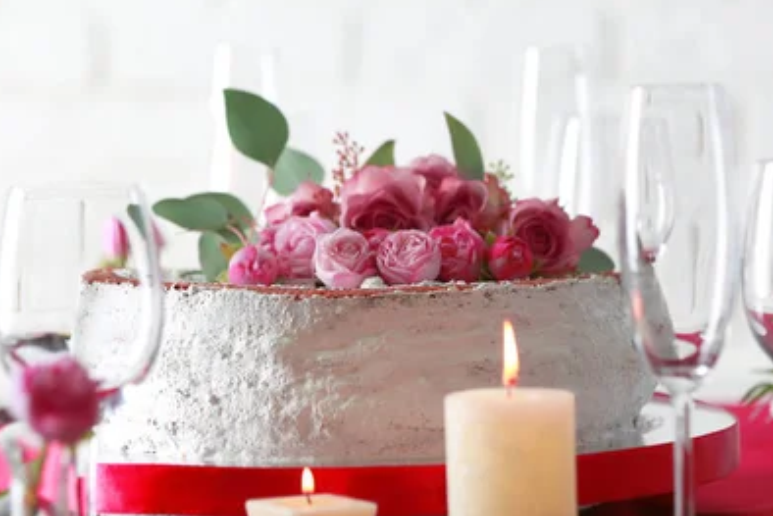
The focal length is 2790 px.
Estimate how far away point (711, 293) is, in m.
1.12
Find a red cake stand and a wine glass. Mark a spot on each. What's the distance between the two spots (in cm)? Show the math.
Red cake stand: pixel (411, 481), depth ~ 123.2 cm
Wine glass: pixel (679, 297), depth ~ 111.6 cm
Offset across the image ~ 13.6 cm
Depth offset = 123.2 - 111.6 = 11.6 cm
Total distance = sqrt(offset across the image**2 + depth offset**2) = sqrt(13.6**2 + 11.6**2) = 17.9 cm
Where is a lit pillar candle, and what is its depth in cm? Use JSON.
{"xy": [513, 497], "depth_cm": 113.6}
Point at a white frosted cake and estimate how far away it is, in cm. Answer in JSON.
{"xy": [356, 365], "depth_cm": 126.2}
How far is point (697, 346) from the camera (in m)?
1.12
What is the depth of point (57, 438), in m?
1.03
